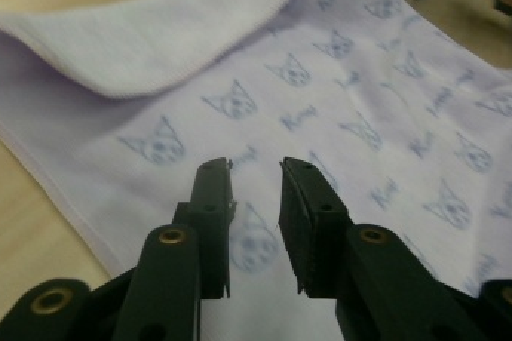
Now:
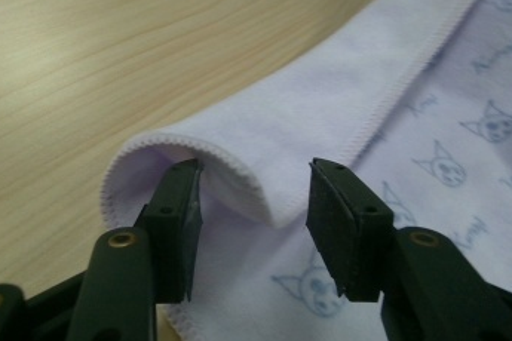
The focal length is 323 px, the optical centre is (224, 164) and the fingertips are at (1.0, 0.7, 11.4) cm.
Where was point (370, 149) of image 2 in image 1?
[227, 56]
